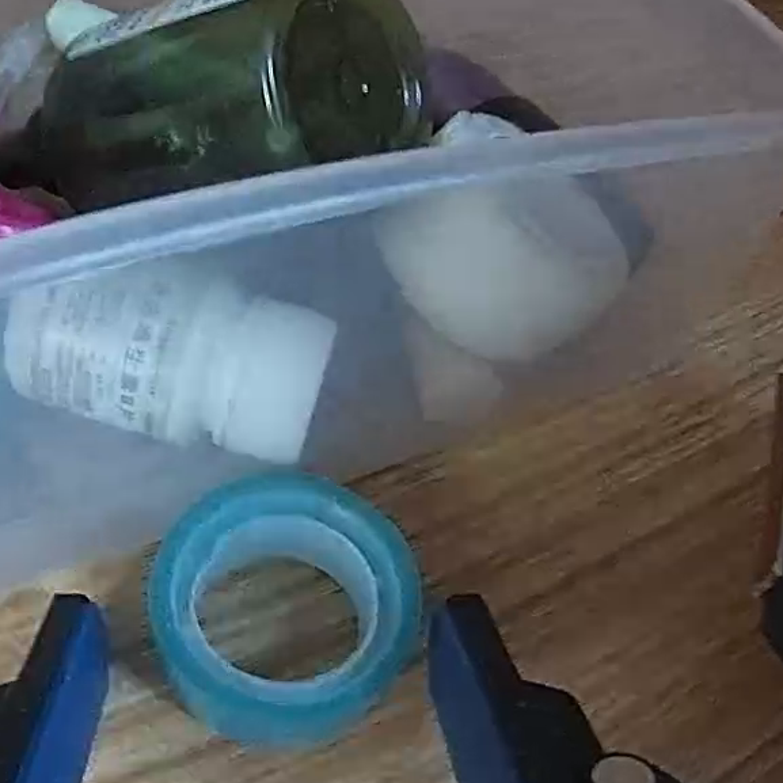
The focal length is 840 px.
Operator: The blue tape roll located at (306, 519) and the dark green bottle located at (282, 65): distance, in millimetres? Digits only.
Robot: 65
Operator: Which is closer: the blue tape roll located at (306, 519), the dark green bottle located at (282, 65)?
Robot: dark green bottle
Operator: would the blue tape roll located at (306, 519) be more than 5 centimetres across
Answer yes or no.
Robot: no
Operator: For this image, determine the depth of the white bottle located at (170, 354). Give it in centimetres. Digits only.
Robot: 9.2
